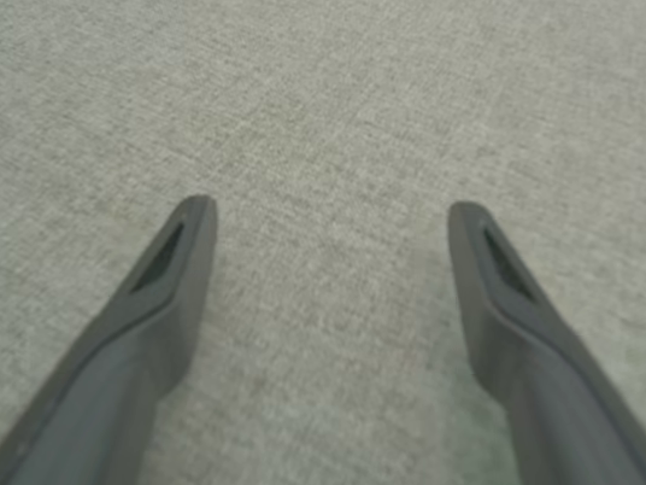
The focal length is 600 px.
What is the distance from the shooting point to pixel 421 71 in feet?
0.522

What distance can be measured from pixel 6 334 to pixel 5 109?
0.063 m

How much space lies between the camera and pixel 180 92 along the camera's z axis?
146 millimetres

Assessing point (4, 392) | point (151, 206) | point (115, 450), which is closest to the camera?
point (115, 450)

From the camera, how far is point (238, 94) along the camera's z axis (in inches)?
5.77

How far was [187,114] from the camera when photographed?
14.0cm

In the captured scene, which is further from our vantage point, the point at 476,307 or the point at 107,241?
the point at 107,241

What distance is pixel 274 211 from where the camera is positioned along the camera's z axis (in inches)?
4.76

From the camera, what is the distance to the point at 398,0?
0.616 ft

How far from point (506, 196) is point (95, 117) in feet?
0.314

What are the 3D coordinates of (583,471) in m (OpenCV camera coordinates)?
(0.029, 0.025, 0.066)

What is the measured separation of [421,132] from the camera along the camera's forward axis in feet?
0.463

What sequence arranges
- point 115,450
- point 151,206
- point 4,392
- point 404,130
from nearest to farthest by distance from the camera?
point 115,450 → point 4,392 → point 151,206 → point 404,130

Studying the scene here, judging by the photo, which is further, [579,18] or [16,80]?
[579,18]

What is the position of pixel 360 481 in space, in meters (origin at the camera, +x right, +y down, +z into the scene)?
(0.006, 0.034, 0.088)

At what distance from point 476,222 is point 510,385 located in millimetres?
28

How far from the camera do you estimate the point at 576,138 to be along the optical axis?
14.4 centimetres

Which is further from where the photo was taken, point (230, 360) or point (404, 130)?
point (404, 130)

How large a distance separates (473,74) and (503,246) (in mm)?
83

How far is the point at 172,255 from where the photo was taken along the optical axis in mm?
92

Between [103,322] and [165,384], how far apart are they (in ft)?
0.043

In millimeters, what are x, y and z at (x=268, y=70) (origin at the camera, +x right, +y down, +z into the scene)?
(-15, -46, 154)

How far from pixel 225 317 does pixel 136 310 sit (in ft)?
0.082
